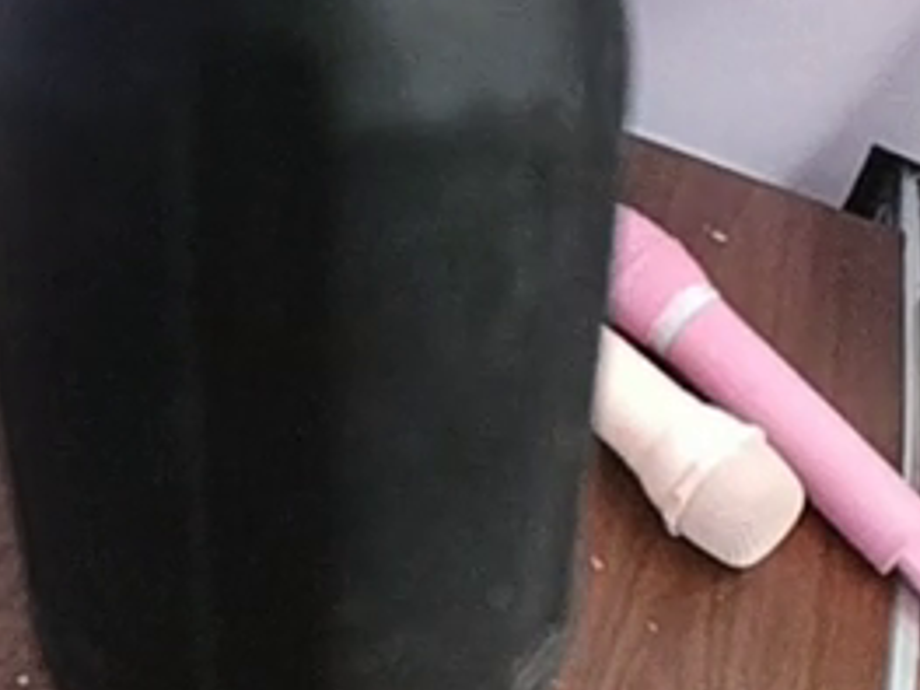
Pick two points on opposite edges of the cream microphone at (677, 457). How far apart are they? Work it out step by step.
Actual size ≈ 4.0 cm
Edge pixels: (651, 497), (712, 408)
Size in pixels = √((712 - 651)² + (497 - 408)²) = 108 px
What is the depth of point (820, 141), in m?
0.662
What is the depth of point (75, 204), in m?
0.044
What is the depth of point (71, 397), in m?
0.048
